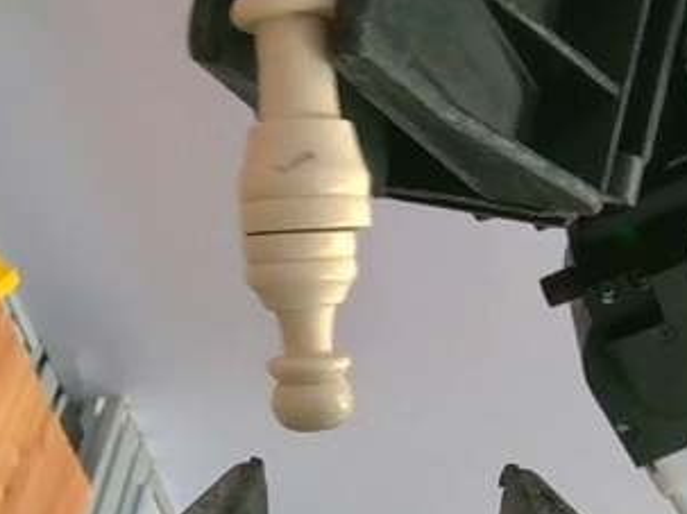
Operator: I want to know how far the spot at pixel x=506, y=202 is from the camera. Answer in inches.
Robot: Roughly 7.7 inches from the viewpoint.
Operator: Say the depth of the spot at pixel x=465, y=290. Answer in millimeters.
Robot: Maybe 662 millimeters.
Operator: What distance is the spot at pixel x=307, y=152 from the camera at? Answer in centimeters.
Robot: About 12.9 centimeters.
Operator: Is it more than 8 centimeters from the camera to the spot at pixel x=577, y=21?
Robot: yes
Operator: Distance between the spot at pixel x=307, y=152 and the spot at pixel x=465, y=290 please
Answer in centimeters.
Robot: Just about 54.1 centimeters.
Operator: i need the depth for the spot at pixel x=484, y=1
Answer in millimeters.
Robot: Approximately 157 millimeters.
